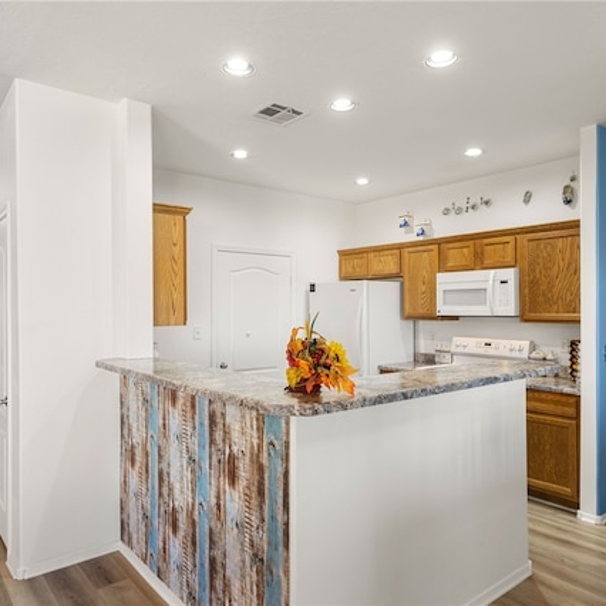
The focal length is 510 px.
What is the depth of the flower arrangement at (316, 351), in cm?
177.9
